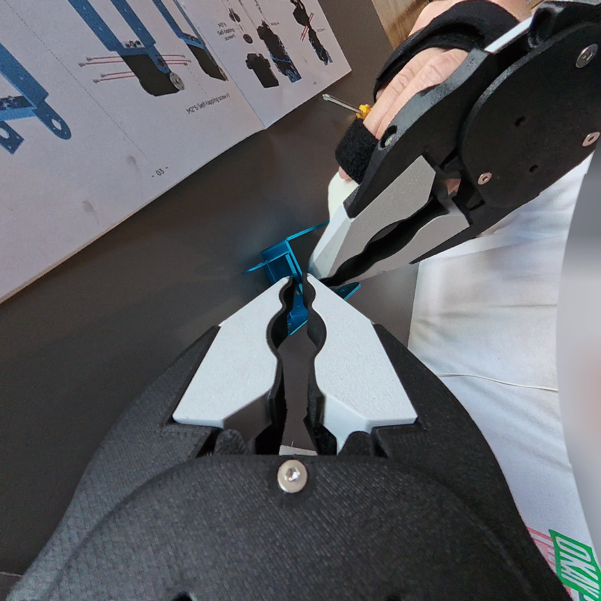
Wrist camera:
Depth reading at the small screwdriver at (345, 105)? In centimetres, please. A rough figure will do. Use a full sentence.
Relative to the camera, the small screwdriver at (345, 105) sits at a depth of 28 centimetres.

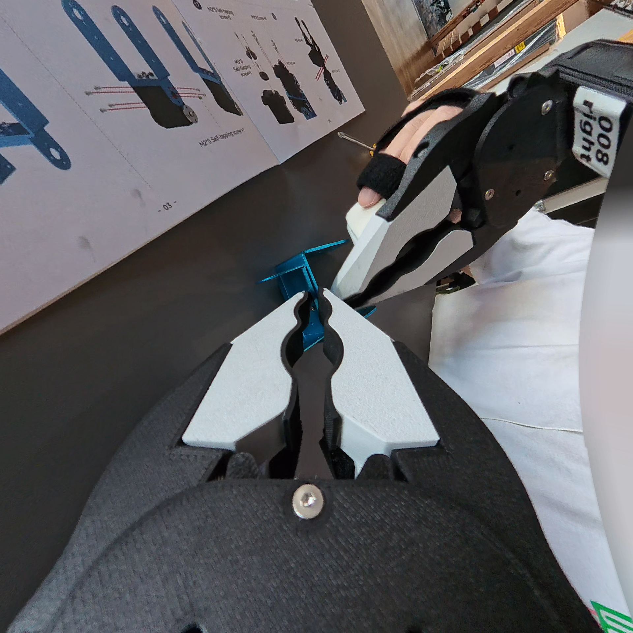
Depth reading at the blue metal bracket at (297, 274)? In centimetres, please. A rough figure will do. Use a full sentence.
Relative to the camera, the blue metal bracket at (297, 274) sits at a depth of 16 centimetres.

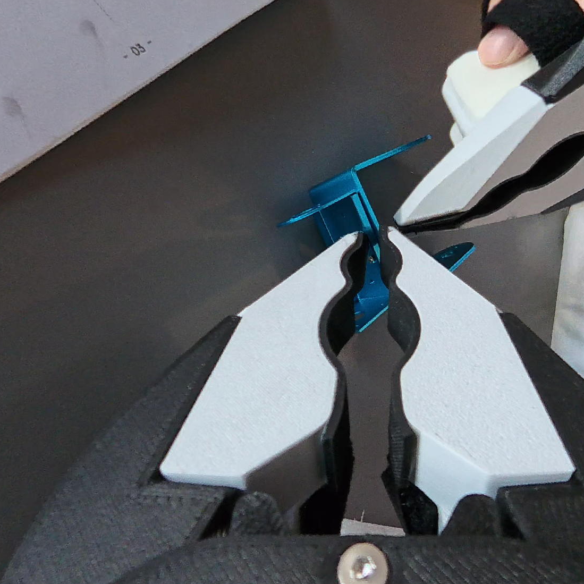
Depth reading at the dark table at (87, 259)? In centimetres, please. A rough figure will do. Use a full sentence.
Relative to the camera, the dark table at (87, 259) sits at a depth of 12 centimetres.

